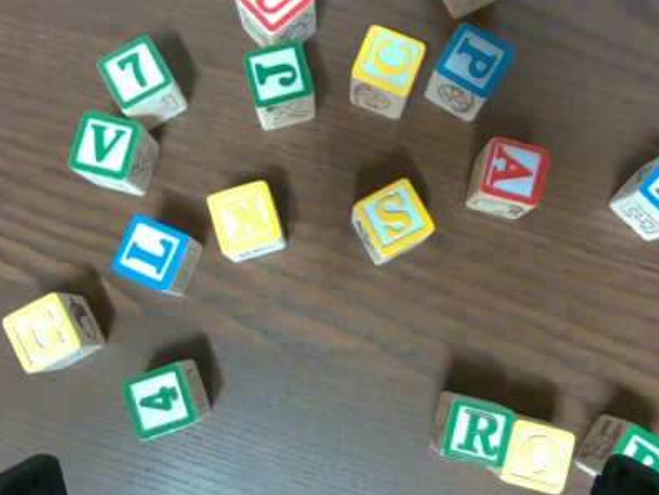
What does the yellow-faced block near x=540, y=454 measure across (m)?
0.029 m
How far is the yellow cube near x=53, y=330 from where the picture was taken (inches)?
10.1 in
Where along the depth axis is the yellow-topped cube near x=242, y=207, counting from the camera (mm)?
259 mm
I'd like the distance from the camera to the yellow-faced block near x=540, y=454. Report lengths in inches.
9.8 in
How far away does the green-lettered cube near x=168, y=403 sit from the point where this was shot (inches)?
10.0 in
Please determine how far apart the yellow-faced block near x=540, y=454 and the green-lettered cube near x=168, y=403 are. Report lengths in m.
0.176 m
